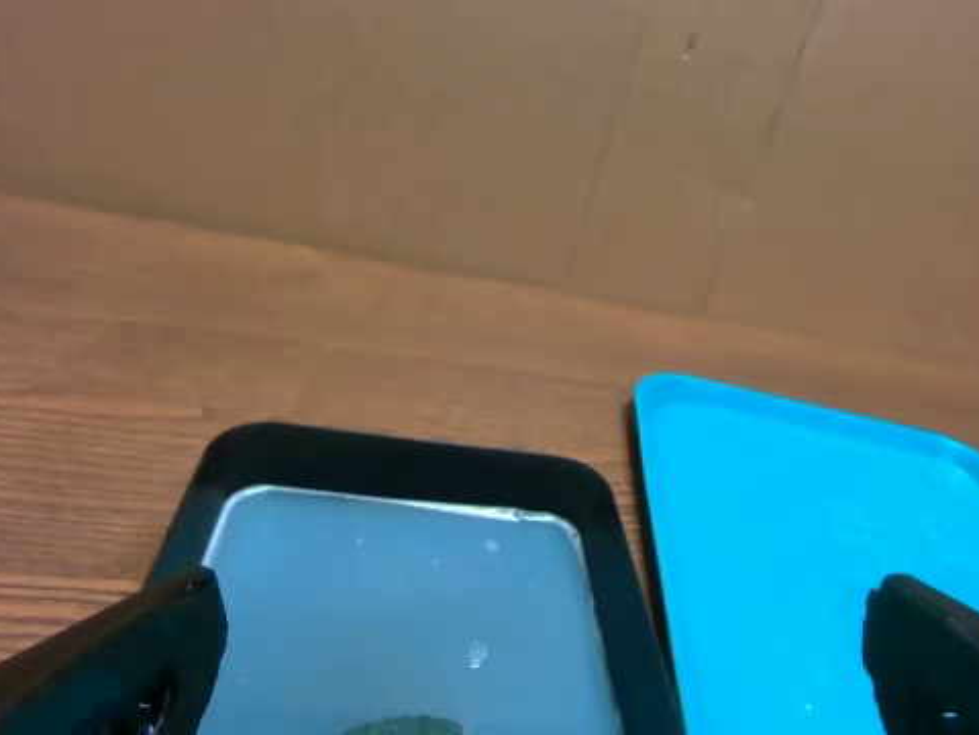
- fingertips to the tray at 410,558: 23 cm
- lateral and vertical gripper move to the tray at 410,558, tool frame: left 6 cm and down 14 cm
